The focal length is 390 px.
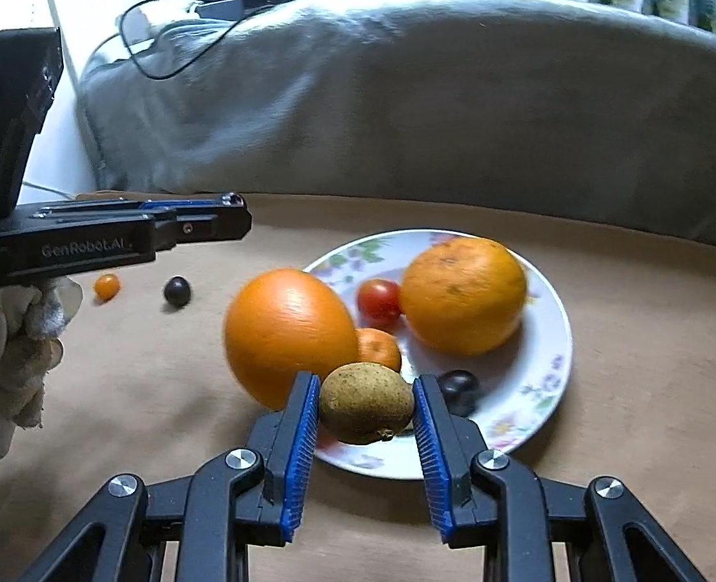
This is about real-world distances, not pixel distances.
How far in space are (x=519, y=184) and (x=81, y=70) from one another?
59.4 centimetres

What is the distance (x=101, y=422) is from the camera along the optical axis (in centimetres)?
23.2

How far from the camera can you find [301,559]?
0.157m

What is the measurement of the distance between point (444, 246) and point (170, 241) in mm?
147

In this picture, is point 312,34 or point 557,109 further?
point 312,34

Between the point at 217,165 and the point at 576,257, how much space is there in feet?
1.111

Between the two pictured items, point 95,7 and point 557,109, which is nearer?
point 557,109

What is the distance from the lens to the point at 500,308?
19.3cm

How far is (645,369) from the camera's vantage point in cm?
19.5

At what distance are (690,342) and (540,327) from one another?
0.402 feet

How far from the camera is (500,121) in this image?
26.0cm

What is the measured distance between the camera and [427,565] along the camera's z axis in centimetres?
14.7

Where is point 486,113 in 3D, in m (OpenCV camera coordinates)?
(0.094, -0.130, 0.258)

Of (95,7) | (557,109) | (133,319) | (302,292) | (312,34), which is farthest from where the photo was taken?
(95,7)

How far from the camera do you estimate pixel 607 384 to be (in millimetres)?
196

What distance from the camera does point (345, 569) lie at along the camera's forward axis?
151 millimetres

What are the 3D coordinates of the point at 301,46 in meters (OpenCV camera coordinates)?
(-0.046, -0.197, 0.271)

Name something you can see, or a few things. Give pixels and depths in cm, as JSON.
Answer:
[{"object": "small orange fruit", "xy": [107, 285], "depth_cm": 33.6}, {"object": "brown-green fruit", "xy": [366, 403], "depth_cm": 11.6}, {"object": "dark fruit", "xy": [178, 291], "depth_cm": 30.8}, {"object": "tan table", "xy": [645, 425], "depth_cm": 17.1}, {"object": "plate", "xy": [557, 367], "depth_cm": 18.6}]
